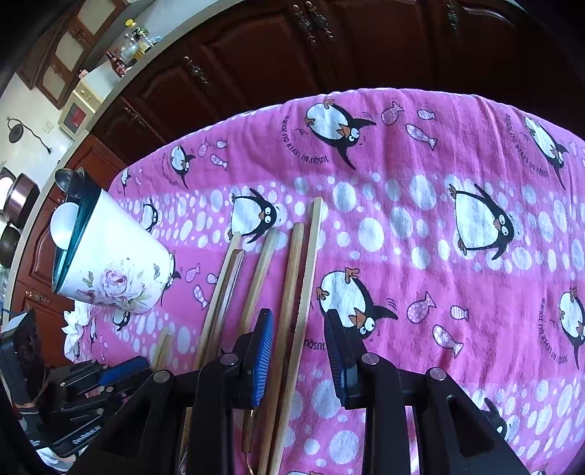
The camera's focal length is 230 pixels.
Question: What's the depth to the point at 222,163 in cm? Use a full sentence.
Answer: The point at 222,163 appears at a camera distance of 21.0cm.

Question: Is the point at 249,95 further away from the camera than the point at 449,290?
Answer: yep

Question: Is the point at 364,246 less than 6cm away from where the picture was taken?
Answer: nope

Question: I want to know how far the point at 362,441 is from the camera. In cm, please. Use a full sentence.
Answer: The estimated depth of the point at 362,441 from the camera is 9.7cm.

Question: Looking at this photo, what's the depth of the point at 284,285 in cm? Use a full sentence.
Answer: The point at 284,285 is at a depth of 16.2cm.

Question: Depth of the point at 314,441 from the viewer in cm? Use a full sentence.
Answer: From where the picture was taken, the point at 314,441 is about 10.7cm away.

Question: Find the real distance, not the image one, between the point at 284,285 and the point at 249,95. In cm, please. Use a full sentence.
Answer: The distance from the point at 284,285 to the point at 249,95 is 78.8cm.

